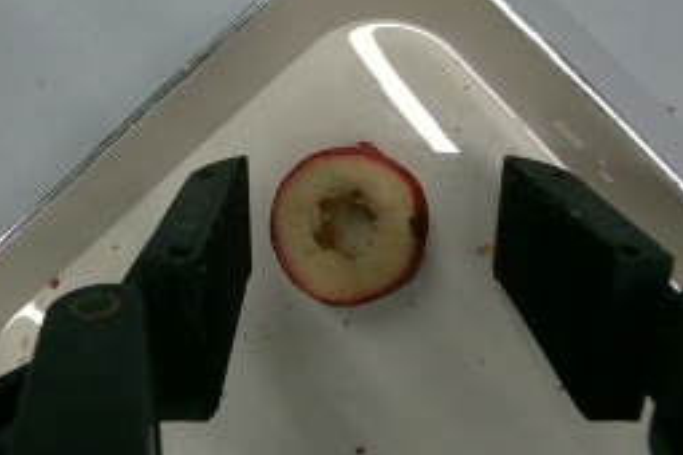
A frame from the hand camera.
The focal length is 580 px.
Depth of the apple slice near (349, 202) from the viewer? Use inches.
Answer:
4.2 in
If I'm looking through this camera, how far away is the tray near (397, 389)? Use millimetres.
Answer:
117 mm
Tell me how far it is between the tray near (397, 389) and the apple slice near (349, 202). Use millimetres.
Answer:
41 mm
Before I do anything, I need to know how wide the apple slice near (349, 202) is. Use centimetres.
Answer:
2.8 cm
